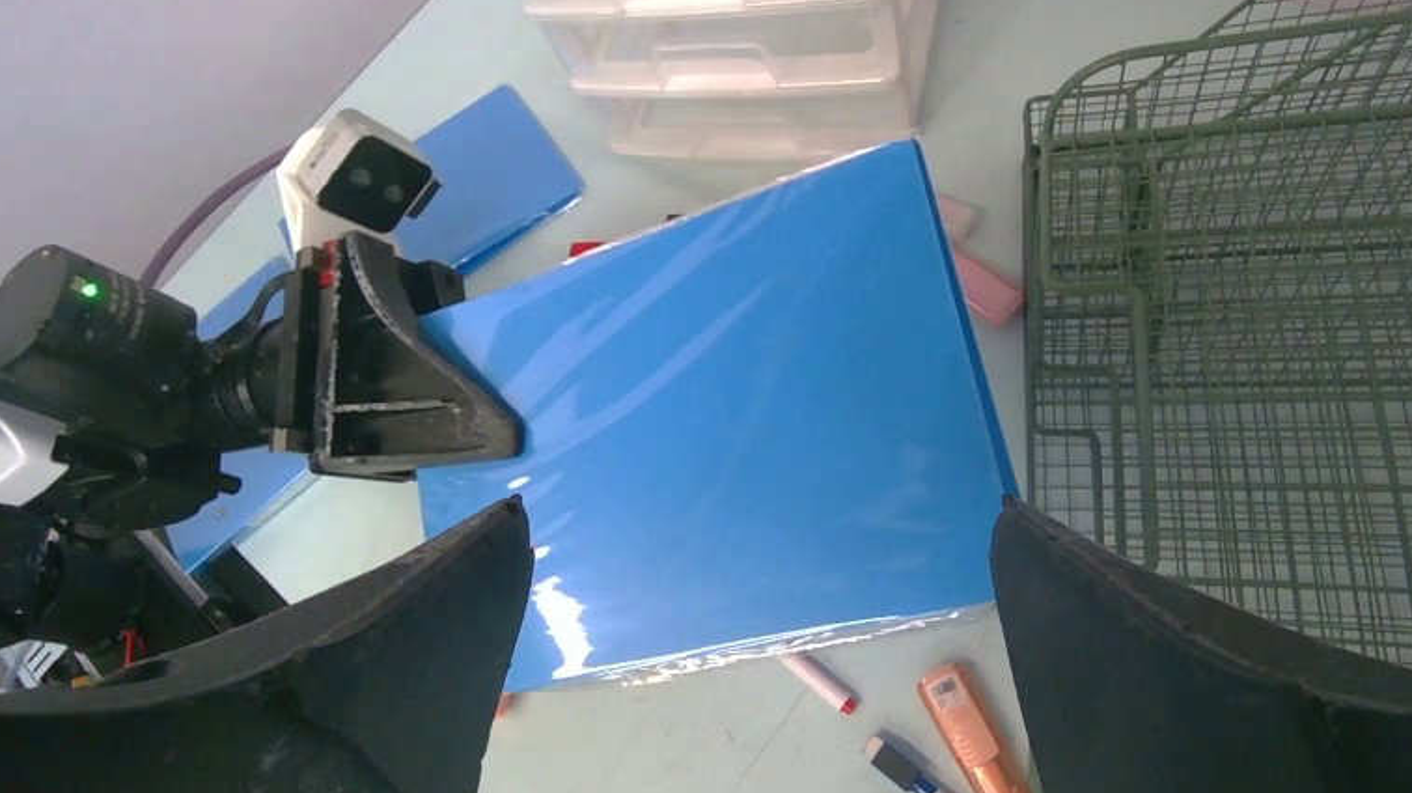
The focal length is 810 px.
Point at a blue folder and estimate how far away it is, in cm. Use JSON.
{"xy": [758, 474], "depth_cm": 27.4}
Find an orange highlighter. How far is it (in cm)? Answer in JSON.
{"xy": [950, 695], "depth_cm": 40.1}
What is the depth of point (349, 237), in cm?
32.8
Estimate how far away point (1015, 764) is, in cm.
38.9
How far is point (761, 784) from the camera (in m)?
0.420
